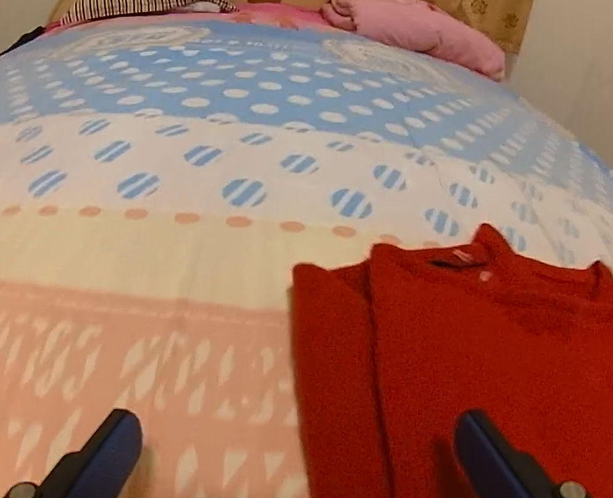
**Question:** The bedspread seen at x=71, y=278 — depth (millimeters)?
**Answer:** 169 mm.

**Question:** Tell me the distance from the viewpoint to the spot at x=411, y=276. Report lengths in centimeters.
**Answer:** 19.4 cm.

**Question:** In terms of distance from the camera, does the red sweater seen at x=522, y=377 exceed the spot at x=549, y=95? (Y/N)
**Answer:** N.

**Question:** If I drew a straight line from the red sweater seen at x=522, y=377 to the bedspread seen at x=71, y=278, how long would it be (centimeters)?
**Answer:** 23.4 cm.

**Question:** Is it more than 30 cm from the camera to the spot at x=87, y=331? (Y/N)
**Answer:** N.

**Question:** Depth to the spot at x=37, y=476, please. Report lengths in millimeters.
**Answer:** 98 mm.

